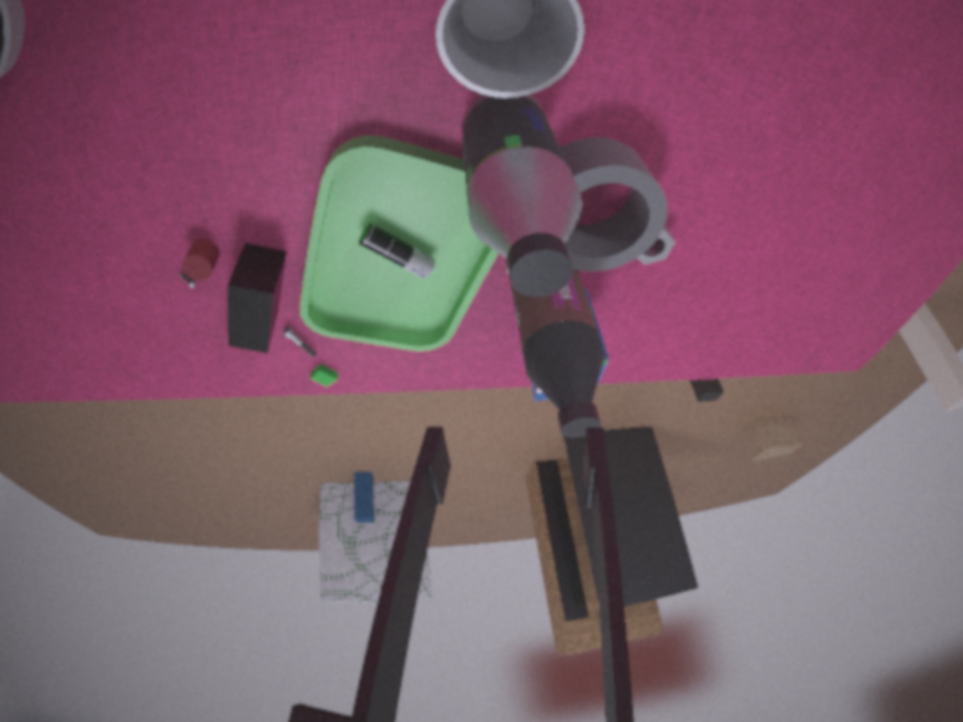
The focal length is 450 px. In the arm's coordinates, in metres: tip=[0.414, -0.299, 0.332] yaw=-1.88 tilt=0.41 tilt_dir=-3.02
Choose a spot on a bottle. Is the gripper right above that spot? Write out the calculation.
Bottle: at (520, 190)
Where the gripper would land: (467, 92)
Gap right in the image: about 0.020 m
Gap up in the image: about -0.007 m
Image right, in the arm's axes = (cos(yaw), sin(yaw)) = (cos(-1.88), sin(-1.88)) = (-0.304, -0.953)
Image up, in the arm's axes = (-sin(yaw), cos(yaw)) = (0.953, -0.304)
Move = gap right * image right + gap up * image up = 0.020 * (-0.304, -0.953) + (-0.007) * (0.953, -0.304) = (-0.013, -0.017) m
Target = tip + move = (0.414, -0.299) + (-0.013, -0.017) = (0.401, -0.316) m
Length of the move = sqrt((-0.013)^2 + (-0.017)^2) = 0.021 m
Lined up (within 0.02 m)? 0.021 >= 0.02, so no
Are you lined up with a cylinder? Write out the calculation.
Cylinder: at (201, 259)
Where the gripper would land: (467, 92)
Gap right in the image: about -0.254 m
Gap up in the image: about -0.078 m
Image right, in the arm's axes = (cos(yaw), sin(yaw)) = (cos(-1.88), sin(-1.88)) = (-0.304, -0.953)
Image up, in the arm's axes = (-sin(yaw), cos(yaw)) = (0.953, -0.304)
Move = gap right * image right + gap up * image up = -0.254 * (-0.304, -0.953) + (-0.078) * (0.953, -0.304) = (0.003, 0.266) m
Target = tip + move = (0.414, -0.299) + (0.003, 0.266) = (0.417, -0.033) m
Length of the move = sqrt(0.003^2 + 0.266^2) = 0.266 m
Lined up (within 0.02 m)? 0.266 >= 0.02, so no
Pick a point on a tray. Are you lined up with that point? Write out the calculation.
Tray: at (408, 214)
Where the gripper would land: (467, 92)
Gap right in the image: about -0.063 m
Gap up in the image: about -0.099 m
Image right, in the arm's axes = (cos(yaw), sin(yaw)) = (cos(-1.88), sin(-1.88)) = (-0.304, -0.953)
Image up, in the arm's axes = (-sin(yaw), cos(yaw)) = (0.953, -0.304)
Move = gap right * image right + gap up * image up = -0.063 * (-0.304, -0.953) + (-0.099) * (0.953, -0.304) = (-0.075, 0.090) m
Target = tip + move = (0.414, -0.299) + (-0.075, 0.090) = (0.339, -0.209) m
Length of the move = sqrt((-0.075)^2 + 0.090^2) = 0.117 m
Lined up (within 0.02 m)? 0.117 >= 0.02, so no
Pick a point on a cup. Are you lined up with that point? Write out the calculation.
Cup: at (509, 31)
Where the gripper would land: (467, 92)
Gap right in the image: about 0.032 m
Gap up in the image: about 0.045 m
Image right, in the arm's axes = (cos(yaw), sin(yaw)) = (cos(-1.88), sin(-1.88)) = (-0.304, -0.953)
Image up, in the arm's axes = (-sin(yaw), cos(yaw)) = (0.953, -0.304)
Move = gap right * image right + gap up * image up = 0.032 * (-0.304, -0.953) + 0.045 * (0.953, -0.304) = (0.033, -0.044) m
Target = tip + move = (0.414, -0.299) + (0.033, -0.044) = (0.447, -0.343) m
Length of the move = sqrt(0.033^2 + (-0.044)^2) = 0.055 m
Lined up (within 0.02 m)? 0.055 >= 0.02, so no
